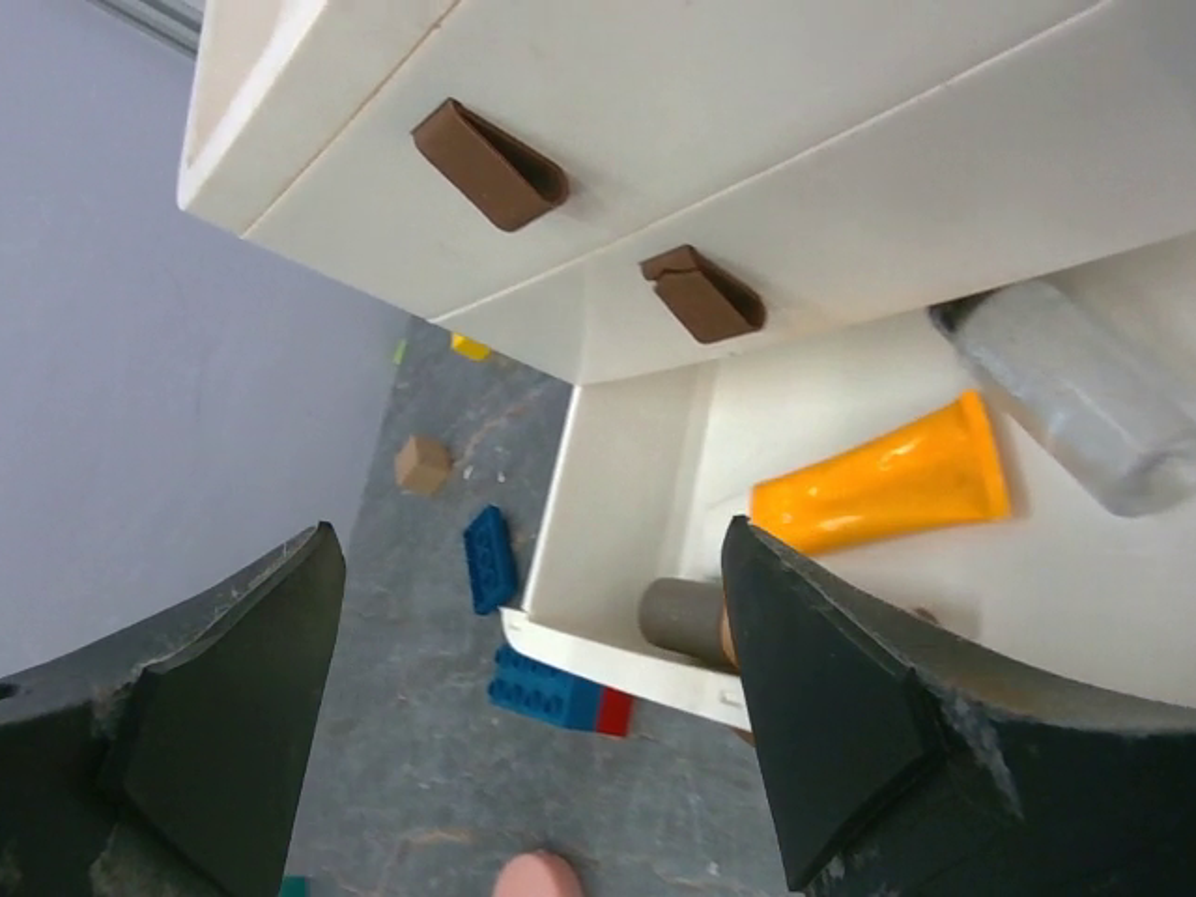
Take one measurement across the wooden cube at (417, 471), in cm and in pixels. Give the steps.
Physical span ≈ 4.4 cm
Edges: (405, 490), (438, 441)
Span in the image = sqrt((438 - 405)^2 + (490 - 441)^2) = 59 px
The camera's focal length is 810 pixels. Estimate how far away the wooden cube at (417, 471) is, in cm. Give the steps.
Depth = focal length * physical span / span in the image = 810 * 4.4 / 59 = 60.4 cm
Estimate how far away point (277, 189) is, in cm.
23.7
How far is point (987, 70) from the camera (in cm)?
14.6
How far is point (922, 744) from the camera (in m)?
0.073
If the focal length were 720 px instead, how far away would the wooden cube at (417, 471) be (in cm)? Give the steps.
Depth = focal length * physical span / span in the image = 720 * 4.4 / 59 = 53.7 cm
